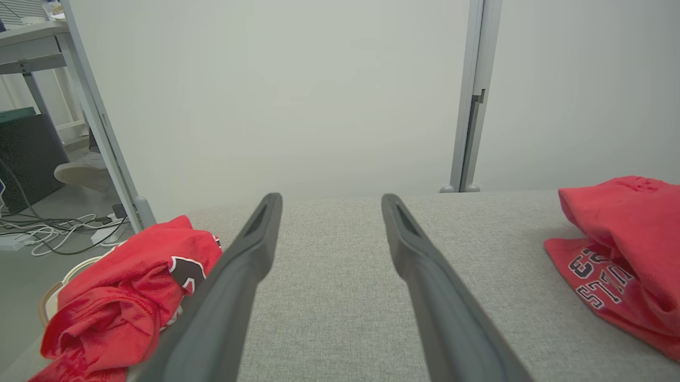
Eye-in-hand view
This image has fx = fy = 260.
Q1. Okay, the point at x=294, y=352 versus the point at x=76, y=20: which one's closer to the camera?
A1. The point at x=294, y=352, it seems.

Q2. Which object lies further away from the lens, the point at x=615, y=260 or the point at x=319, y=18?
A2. The point at x=319, y=18 is the farther one.

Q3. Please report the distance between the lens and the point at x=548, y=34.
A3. 56.8 cm from the camera.

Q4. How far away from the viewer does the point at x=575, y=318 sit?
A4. Looks like 21.2 cm.

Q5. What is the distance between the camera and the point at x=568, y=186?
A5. Looks like 71.9 cm.

